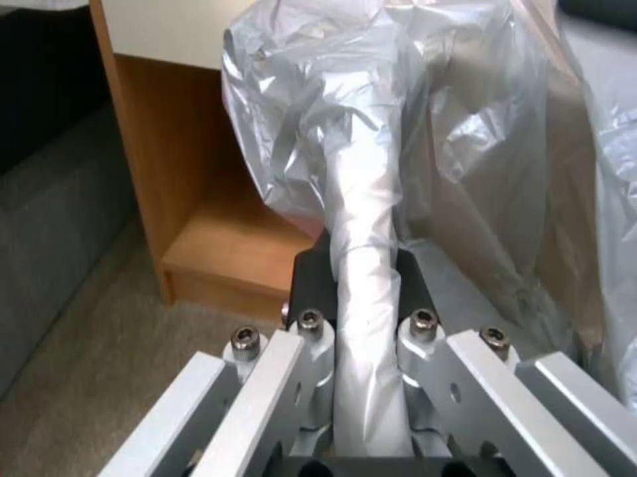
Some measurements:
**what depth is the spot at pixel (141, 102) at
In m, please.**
0.378 m, roughly.

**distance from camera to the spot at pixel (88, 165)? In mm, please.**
Around 480 mm.

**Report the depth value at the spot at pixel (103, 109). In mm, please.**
About 480 mm from the camera.

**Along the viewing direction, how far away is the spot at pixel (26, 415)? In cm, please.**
Maybe 40.1 cm.

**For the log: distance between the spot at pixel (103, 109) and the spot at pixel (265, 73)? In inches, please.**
About 18.4 in.

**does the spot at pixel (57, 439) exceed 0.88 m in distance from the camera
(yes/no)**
No

